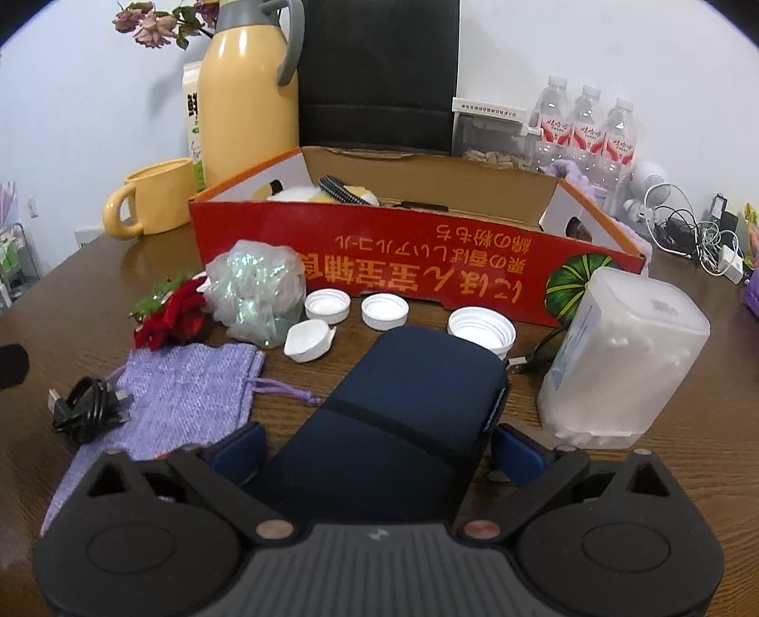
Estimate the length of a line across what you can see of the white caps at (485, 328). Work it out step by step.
Actual size ≈ 4.2 cm
Opposite edges: (452, 312), (514, 343)
Size in pixels = sqrt((514 - 452)^2 + (343 - 312)^2) = 69 px
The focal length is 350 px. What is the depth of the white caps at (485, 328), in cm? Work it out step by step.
Distance = focal length * actual size / size in pixels = 350 * 4.2 / 69 = 21.3 cm
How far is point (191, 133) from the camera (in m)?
0.437
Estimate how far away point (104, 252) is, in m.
0.324
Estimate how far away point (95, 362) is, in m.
0.186
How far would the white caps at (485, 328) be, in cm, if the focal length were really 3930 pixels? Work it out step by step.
Distance = focal length * actual size / size in pixels = 3930 * 4.2 / 69 = 239.2 cm
